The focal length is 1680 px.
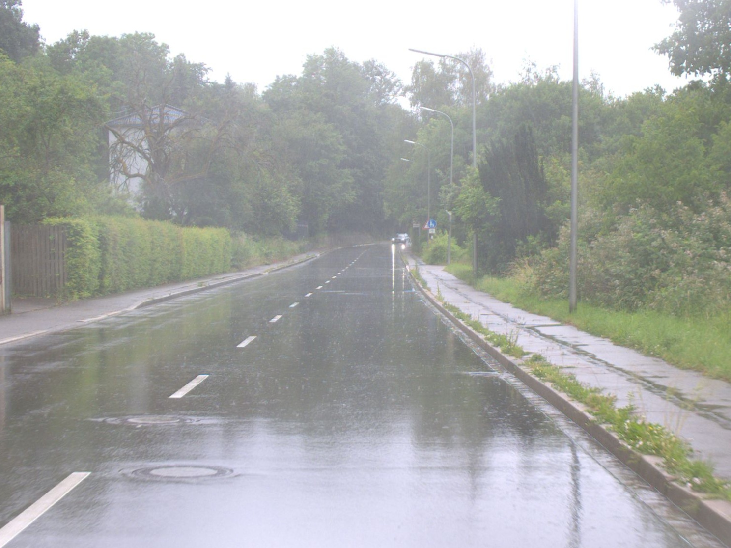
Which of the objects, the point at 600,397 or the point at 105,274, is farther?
the point at 105,274

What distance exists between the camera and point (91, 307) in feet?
132

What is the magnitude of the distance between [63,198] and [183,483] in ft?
116

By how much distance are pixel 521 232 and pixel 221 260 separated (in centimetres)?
1947

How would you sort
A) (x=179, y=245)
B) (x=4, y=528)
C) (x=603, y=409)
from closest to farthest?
(x=4, y=528), (x=603, y=409), (x=179, y=245)

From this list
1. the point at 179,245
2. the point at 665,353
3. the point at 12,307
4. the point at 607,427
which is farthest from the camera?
the point at 179,245

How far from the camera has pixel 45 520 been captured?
374 inches

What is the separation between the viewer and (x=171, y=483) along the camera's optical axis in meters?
11.2

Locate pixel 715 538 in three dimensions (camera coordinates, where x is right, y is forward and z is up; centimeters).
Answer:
(192, 926, -145)

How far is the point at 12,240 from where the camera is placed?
37.0 meters

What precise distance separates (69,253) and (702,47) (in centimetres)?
1722

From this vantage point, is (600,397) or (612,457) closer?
(612,457)

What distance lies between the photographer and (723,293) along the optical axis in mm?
28655

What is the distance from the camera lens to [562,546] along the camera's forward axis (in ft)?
28.3

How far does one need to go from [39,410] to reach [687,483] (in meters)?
36.3

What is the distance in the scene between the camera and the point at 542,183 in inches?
2331

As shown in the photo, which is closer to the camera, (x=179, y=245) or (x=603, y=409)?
(x=603, y=409)

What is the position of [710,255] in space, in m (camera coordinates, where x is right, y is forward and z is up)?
(6.26, 30.54, 0.34)

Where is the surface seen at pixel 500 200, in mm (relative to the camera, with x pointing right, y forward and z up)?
(4700, 58725, 2567)

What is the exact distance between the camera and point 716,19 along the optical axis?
39.0 m

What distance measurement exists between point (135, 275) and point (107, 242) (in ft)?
17.1

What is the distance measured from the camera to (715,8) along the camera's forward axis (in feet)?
126

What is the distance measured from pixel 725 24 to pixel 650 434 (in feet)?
93.3
